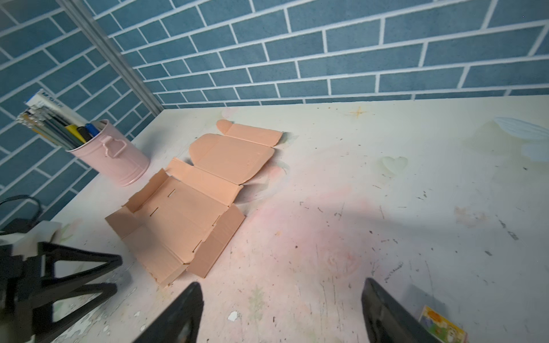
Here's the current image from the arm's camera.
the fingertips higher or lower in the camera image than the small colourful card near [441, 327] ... higher
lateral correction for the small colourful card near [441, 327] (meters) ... 0.132 to the right
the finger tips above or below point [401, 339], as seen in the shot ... above
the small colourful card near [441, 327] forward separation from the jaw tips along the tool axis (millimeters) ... 26
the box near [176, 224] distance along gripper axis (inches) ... 8.5
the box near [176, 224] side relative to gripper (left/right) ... left
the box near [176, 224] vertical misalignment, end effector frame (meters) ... 0.137 down
